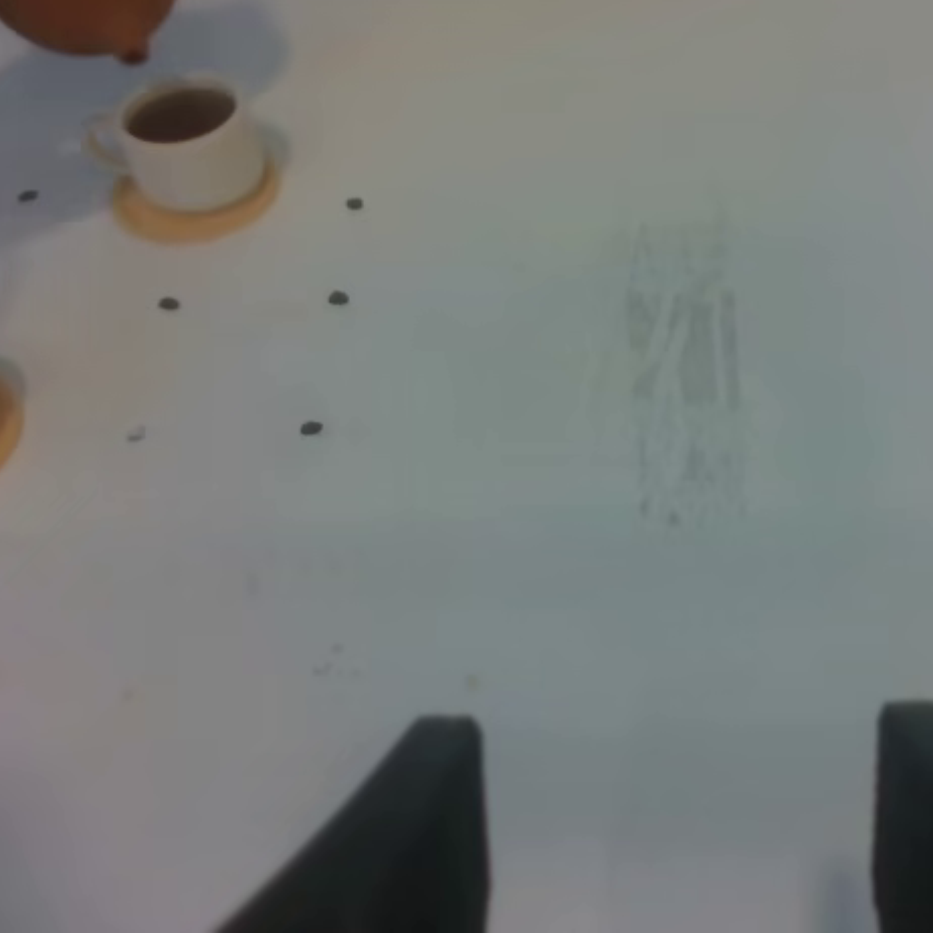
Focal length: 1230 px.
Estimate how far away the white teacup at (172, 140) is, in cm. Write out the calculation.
Real span: about 6.0 cm
Edges: (144, 88), (210, 211)
Span in pixels = sqrt((210 - 144)^2 + (211 - 88)^2) = 140 px
Depth = focal length * real span / span in pixels = 1230 * 6.0 / 140 = 52.7 cm
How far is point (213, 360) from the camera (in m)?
0.49
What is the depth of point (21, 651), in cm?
40.4
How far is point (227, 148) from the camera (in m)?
0.52
